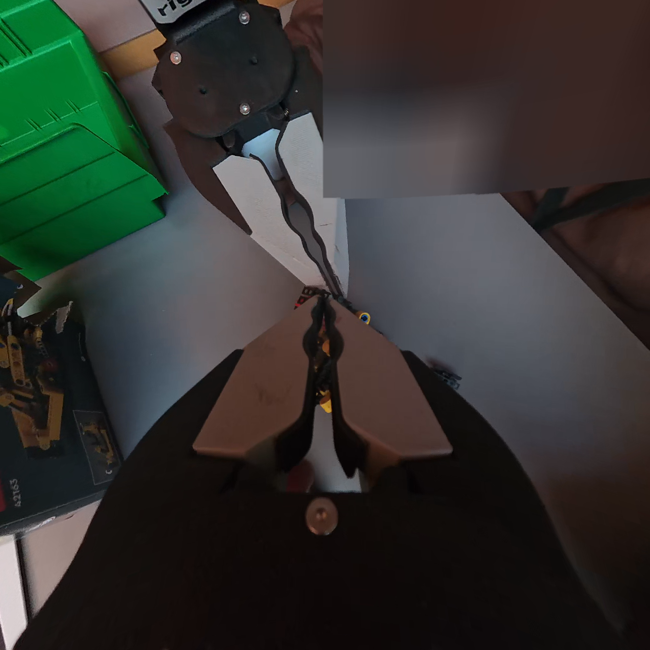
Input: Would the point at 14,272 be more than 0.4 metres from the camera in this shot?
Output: No.
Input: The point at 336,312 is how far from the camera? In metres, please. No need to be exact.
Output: The depth is 0.12 metres.
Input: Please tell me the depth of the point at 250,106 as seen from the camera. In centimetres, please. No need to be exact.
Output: 14 centimetres.
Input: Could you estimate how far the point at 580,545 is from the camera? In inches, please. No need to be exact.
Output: That's 7 inches.
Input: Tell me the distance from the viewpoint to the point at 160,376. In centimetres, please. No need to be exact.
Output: It's about 23 centimetres away.
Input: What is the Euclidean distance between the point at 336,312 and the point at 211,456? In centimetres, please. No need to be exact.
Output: I'd say 7 centimetres.
